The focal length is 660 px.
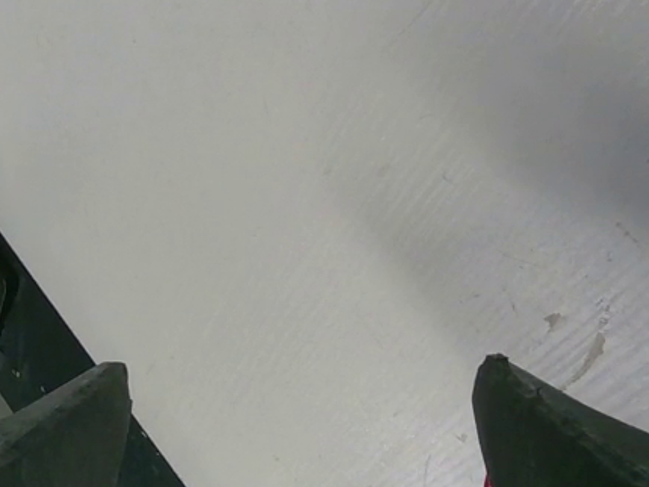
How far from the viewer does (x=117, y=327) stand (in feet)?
1.203

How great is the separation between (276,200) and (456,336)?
9.3cm

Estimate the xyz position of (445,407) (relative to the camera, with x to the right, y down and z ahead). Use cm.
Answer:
(4.6, 6.2, 24.4)

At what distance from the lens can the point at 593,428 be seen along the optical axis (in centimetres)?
9.8

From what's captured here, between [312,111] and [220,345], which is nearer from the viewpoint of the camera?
[312,111]

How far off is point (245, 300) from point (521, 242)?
133mm

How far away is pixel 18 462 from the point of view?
3.44 inches

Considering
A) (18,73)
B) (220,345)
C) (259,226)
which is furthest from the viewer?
(18,73)

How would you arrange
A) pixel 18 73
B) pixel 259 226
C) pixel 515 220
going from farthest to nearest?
1. pixel 18 73
2. pixel 259 226
3. pixel 515 220

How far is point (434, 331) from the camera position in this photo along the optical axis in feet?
0.787

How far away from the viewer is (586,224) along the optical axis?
0.657 ft

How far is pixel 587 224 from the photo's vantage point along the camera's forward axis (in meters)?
0.200

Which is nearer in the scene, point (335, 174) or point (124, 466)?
point (335, 174)

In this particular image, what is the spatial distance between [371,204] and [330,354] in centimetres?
6.8

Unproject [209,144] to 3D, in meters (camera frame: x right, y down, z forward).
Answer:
(-0.051, -0.043, 0.290)

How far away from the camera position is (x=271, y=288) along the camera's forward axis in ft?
0.937

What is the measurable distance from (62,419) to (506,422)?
0.266 ft

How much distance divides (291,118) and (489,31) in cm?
8.4

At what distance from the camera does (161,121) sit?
306 mm

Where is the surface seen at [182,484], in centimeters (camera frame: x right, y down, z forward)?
(-8.2, 13.8, 36.3)

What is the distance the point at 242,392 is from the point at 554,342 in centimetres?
15.7

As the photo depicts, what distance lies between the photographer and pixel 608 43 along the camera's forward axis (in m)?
0.187

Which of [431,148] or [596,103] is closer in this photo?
[596,103]
